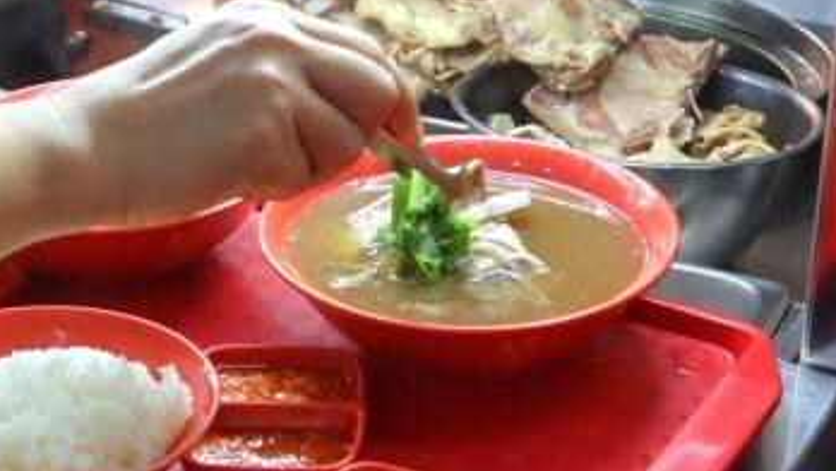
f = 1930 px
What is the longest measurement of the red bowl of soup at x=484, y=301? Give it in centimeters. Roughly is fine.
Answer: Approximately 18 cm.
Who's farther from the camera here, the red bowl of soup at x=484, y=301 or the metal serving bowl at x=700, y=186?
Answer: The metal serving bowl is farther.
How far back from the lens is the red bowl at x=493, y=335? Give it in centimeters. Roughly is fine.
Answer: I'd estimate 80 cm.
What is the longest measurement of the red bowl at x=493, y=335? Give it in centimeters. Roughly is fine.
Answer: Roughly 17 cm at its longest.
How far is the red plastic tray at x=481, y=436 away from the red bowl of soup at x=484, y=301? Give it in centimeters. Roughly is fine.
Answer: Approximately 6 cm.
